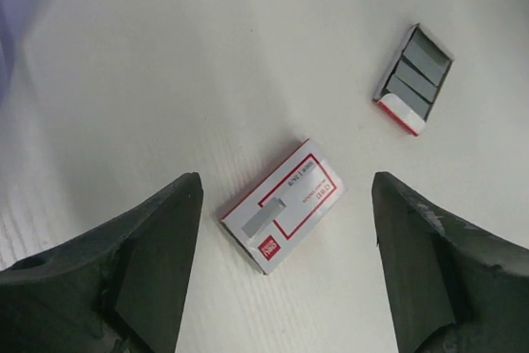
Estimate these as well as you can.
Give an estimate of the overall length of the red-and-white box @ (269,221). Use inches. Roughly is fine. -> 3 inches.
Tell me the distance from the camera to the red-and-white box @ (269,221). Use inches. Roughly is fine. -> 9 inches.
0.9 inches wide hole, the red-and-white box @ (269,221) pass or not
Return a boolean. -> False
